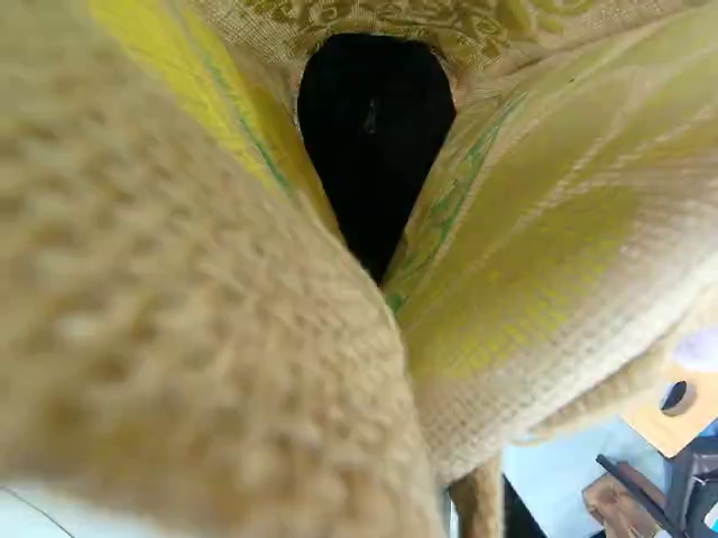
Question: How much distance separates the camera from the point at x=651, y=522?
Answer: Looks like 1.11 m.

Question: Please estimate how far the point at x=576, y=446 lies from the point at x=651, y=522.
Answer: Around 0.40 m, point to point.

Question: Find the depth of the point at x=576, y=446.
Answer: Its depth is about 1.31 m.

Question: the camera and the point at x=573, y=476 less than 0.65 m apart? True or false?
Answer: False.

